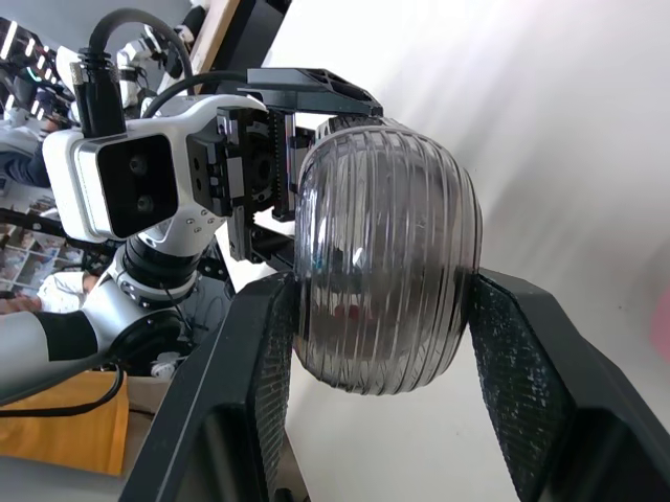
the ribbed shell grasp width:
4.2 cm
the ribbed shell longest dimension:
6.6 cm
